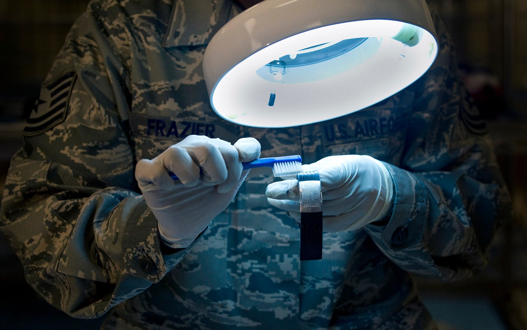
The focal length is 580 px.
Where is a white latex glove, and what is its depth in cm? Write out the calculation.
Location: (341, 192)
Endpoints: (266, 196), (393, 188)
Apparent size = sqrt((393 - 266)^2 + (196 - 188)^2) = 127 px
True size: about 16.4 cm
Depth = focal length * true size / apparent size = 580 * 16.4 / 127 = 74.9 cm
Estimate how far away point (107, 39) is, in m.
0.868
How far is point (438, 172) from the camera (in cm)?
90.6
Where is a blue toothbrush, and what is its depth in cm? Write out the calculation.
Location: (274, 163)
Endpoints: (168, 173), (301, 164)
Apparent size = sqrt((301 - 168)^2 + (173 - 164)^2) = 133 px
True size: about 15.7 cm
Depth = focal length * true size / apparent size = 580 * 15.7 / 133 = 68.5 cm
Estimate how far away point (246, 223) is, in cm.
86.7
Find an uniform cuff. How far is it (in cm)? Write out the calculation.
Location: (402, 212)
Endpoints: (394, 249), (412, 174)
Apparent size = sqrt((412 - 394)^2 + (249 - 174)^2) = 77 px
True size: about 10.8 cm
Depth = focal length * true size / apparent size = 580 * 10.8 / 77 = 81.4 cm
